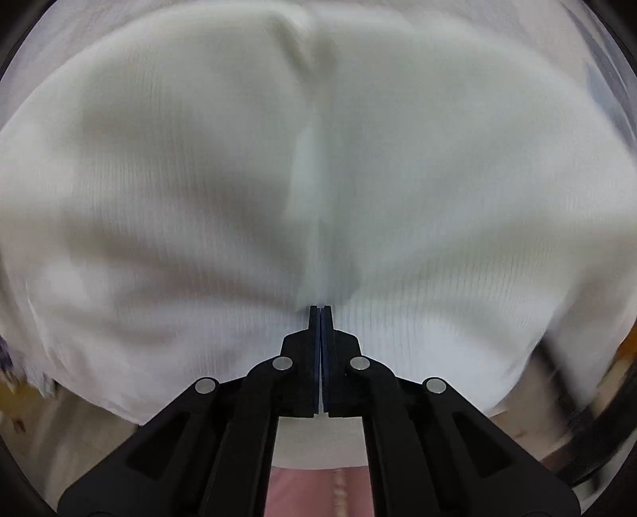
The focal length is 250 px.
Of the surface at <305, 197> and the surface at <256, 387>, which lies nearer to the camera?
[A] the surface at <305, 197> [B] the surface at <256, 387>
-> B
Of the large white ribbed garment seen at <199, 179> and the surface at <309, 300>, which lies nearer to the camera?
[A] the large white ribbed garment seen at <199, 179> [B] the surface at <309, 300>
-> A
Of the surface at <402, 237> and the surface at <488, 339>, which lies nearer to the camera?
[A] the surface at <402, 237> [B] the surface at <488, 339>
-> A
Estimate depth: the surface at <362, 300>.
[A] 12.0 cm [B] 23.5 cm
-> A
